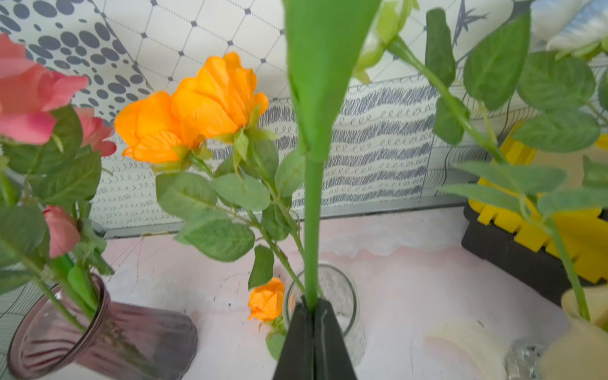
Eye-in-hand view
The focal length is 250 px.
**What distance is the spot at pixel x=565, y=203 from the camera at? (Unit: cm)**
about 12.5 centimetres

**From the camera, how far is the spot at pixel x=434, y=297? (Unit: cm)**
about 41.5 centimetres

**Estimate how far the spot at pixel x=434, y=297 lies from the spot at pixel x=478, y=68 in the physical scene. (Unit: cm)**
about 38.0 centimetres

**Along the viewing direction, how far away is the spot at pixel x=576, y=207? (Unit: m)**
about 0.122 metres

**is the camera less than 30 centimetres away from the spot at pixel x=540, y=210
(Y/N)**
Y

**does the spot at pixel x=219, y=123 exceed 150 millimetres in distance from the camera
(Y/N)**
Y

